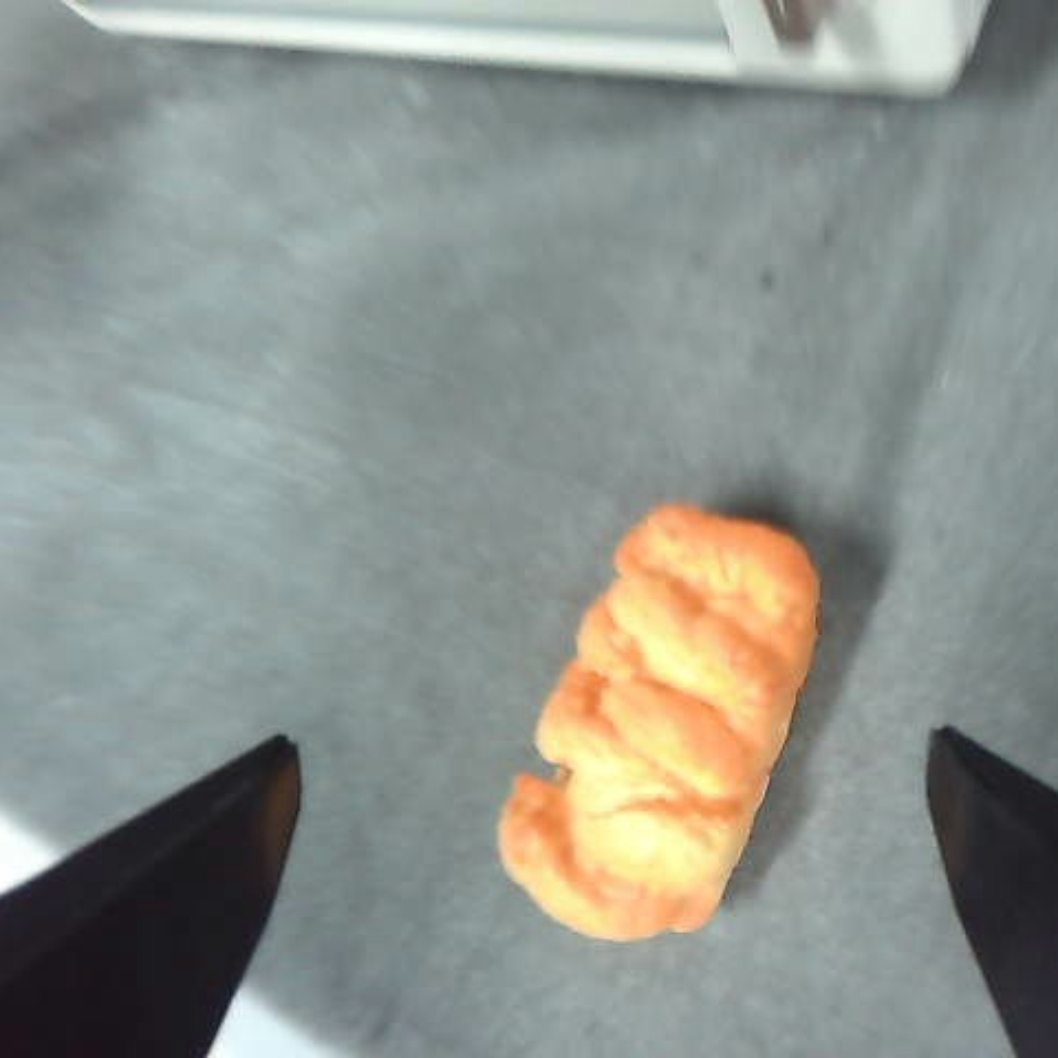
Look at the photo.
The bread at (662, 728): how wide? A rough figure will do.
6 cm

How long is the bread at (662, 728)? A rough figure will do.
10 cm

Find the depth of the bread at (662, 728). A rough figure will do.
23 cm

